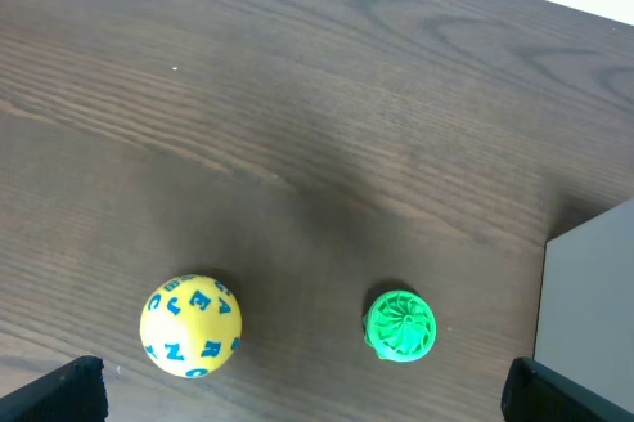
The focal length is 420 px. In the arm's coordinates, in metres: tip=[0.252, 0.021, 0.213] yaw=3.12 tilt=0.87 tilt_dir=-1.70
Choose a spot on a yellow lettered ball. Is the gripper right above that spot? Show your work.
Yellow lettered ball: at (190, 315)
Spot straight below the gripper: (254, 402)
Gap right in the image: about -0.043 m
Gap up in the image: about 0.046 m
Image right, in the arm's axes = (cos(yaw), sin(yaw)) = (cos(3.12), sin(3.12)) = (-1.000, 0.022)
Image up, in the arm's axes = (-sin(yaw), cos(yaw)) = (-0.022, -1.000)
Move = gap right * image right + gap up * image up = -0.043 * (-1.000, 0.022) + 0.046 * (-0.022, -1.000) = (0.042, -0.047) m
New position = tip + move = (0.252, 0.021) + (0.042, -0.047) = (0.294, -0.026) m
Length of the move = sqrt(0.042^2 + (-0.047)^2) = 0.063 m
Lined up (within 0.02 m)? 0.063 >= 0.02, so no
